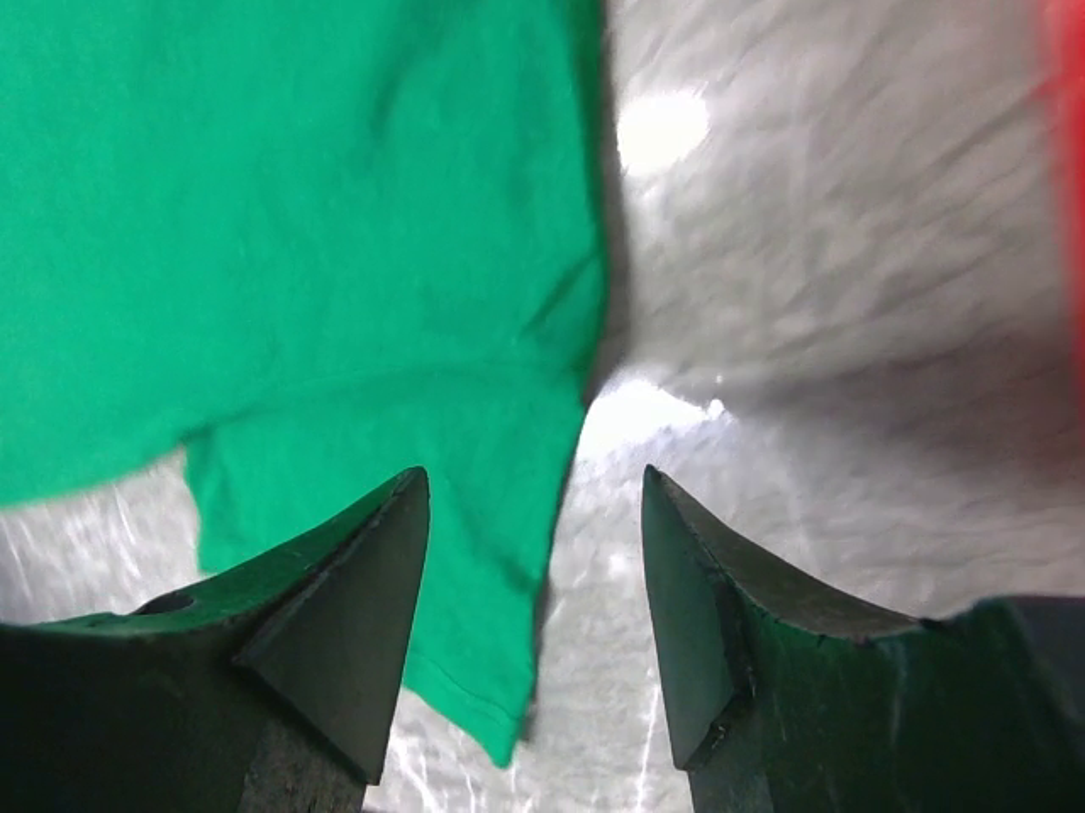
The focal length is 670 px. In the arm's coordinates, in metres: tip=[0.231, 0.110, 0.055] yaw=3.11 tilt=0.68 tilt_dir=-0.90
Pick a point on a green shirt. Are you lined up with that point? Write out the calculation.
Green shirt: at (289, 237)
Where the gripper would land if it went straight down: (616, 415)
Offset right in the image ~ -0.115 m
Offset up in the image ~ 0.042 m
Image right, in the arm's axes = (cos(yaw), sin(yaw)) = (cos(3.11), sin(3.11)) = (-1.000, 0.032)
Image up, in the arm's axes = (-sin(yaw), cos(yaw)) = (-0.032, -1.000)
Move = offset right * image right + offset up * image up = -0.115 * (-1.000, 0.032) + 0.042 * (-0.032, -1.000) = (0.114, -0.046) m
New position = tip + move = (0.231, 0.110) + (0.114, -0.046) = (0.345, 0.064) m
Distance to move = sqrt(0.114**2 + (-0.046)**2) = 0.123 m
Lined up (within 0.02 m)? 0.123 >= 0.02, so no
